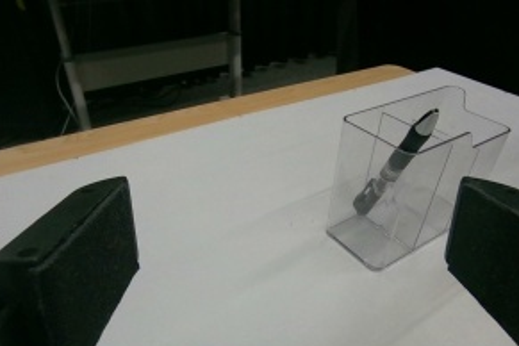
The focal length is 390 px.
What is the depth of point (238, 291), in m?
0.28
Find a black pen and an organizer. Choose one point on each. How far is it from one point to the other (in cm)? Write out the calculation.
Black pen: pixel (423, 129), depth: about 21.2 cm
Organizer: pixel (407, 220), depth: about 27.3 cm
Difference across the image: about 5.3 cm
Depth difference = 27.3 - 21.2 = 6.1 cm
Straight-line distance = sqrt(difference across the image^2 + depth difference^2) = sqrt(5.3^2 + 6.1^2) = 8.1 cm
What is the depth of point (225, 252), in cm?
30.8
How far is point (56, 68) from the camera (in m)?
1.62
